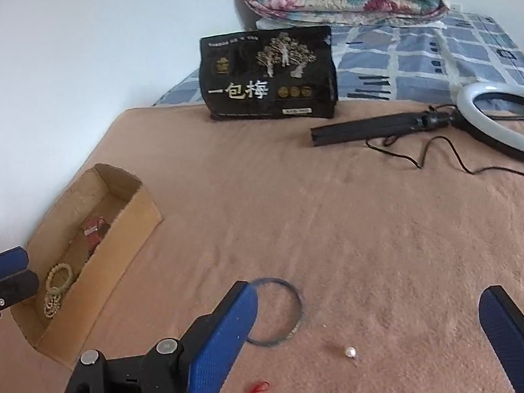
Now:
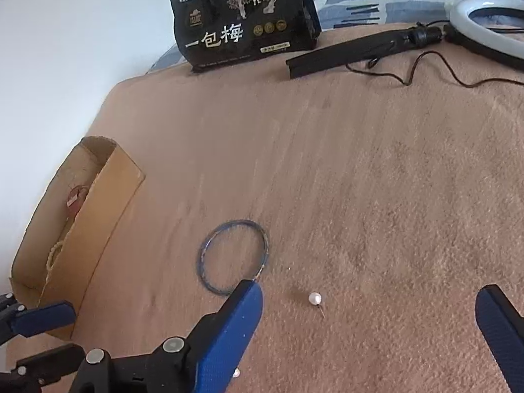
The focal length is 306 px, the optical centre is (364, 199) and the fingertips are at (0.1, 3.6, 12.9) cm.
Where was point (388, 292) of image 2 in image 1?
[410, 347]
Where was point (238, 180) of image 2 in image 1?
[269, 240]
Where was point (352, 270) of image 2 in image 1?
[379, 329]
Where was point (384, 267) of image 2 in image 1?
[406, 327]
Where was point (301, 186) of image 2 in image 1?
[331, 253]
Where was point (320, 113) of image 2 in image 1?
[343, 186]
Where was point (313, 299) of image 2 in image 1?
[348, 352]
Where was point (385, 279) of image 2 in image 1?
[407, 337]
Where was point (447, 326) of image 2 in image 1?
[458, 373]
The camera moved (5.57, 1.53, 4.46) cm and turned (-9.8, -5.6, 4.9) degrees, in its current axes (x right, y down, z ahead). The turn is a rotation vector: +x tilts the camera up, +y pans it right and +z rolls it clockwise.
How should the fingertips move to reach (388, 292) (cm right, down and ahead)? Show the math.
Match in image 1: (410, 347)
Lens distortion: too large to triangulate
Estimated depth ≈ 20.6 cm
Right of the camera ≈ 1.6 cm
Down from the camera ≈ 6.5 cm
Offset = (right, down, depth) − fingertips = (1.6, 6.5, 20.6) − (0.1, 3.6, 12.9) = (1.5, 2.9, 7.7) cm
Between the fingers? no
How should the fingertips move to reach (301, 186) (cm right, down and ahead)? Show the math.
Match in image 1: (331, 253)
Lens distortion: small
Without the rotation = (331, 253) rotated by (9.8, 5.6, -4.9) degrees = (364, 201)
Disparity in x = 364 − 301 = 63 px
Pixels from centre = 364 − 364 = 0 px
Depth = (focal length × move right − pixels from centre × move ahead) ÷ disparity = (306 × 5.57 − 0 × 4.46) ÷ 63 = (1704.42 − 0) ÷ 63 = 1704.42 ÷ 63 = 27.1 cm
Right of the camera = (x − centre x) × depth ÷ focal length = (301 − 364) × 27.1 ÷ 306 = -5.6 cm
Down from the camera = (y − centre y) × depth ÷ focal length = (186 − 199) × 27.1 ÷ 306 = -1.2 cm
Offset = (right, down, depth) − fingertips = (-5.6, -1.2, 27.1) − (0.1, 3.6, 12.9) = (-5.7, -4.8, 14.2) cm
Between the fingers? no
